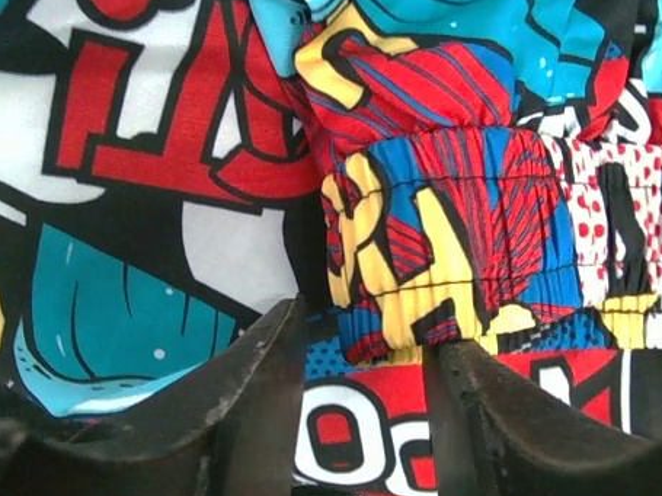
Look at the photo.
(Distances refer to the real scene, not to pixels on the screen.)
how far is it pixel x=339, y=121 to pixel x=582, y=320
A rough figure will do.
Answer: About 8 cm.
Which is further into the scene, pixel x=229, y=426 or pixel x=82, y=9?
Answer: Pixel x=82, y=9 is more distant.
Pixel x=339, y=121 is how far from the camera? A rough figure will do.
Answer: It's 13 cm away.
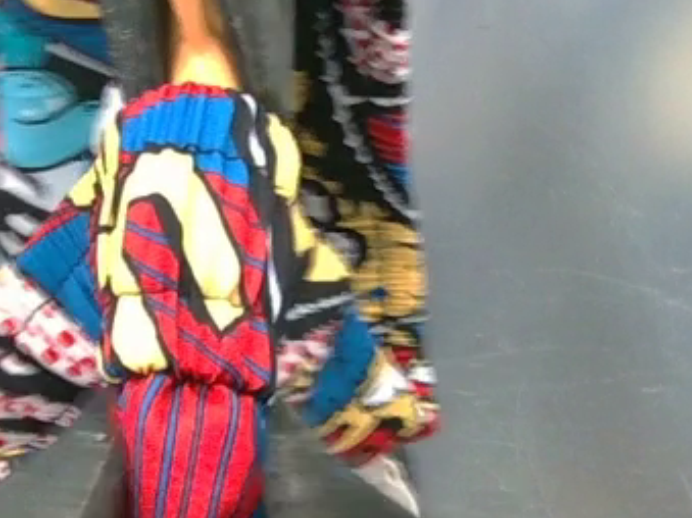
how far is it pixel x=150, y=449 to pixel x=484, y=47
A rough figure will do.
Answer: About 63 cm.
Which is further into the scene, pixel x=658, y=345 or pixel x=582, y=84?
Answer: Pixel x=582, y=84 is more distant.
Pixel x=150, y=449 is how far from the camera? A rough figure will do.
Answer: It's 10 cm away.
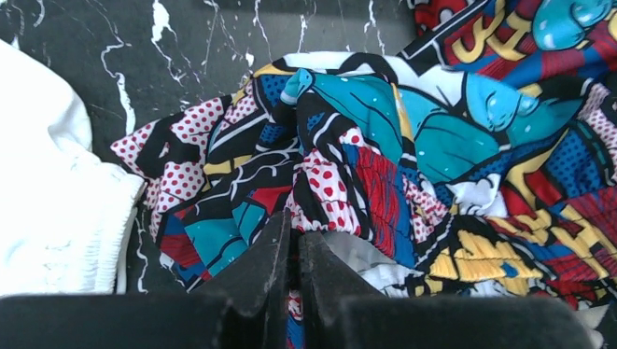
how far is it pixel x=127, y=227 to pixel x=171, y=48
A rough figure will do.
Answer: About 13 cm.
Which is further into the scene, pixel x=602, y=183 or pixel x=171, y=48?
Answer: Pixel x=171, y=48 is more distant.
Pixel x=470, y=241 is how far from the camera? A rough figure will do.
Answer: It's 18 cm away.
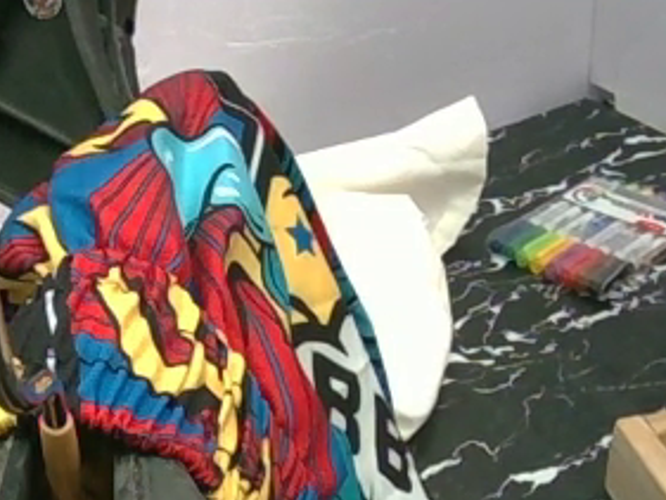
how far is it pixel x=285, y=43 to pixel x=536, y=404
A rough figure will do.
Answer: About 39 cm.
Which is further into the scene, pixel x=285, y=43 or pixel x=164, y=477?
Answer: Pixel x=285, y=43 is more distant.
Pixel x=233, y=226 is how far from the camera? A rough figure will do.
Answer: It's 19 cm away.
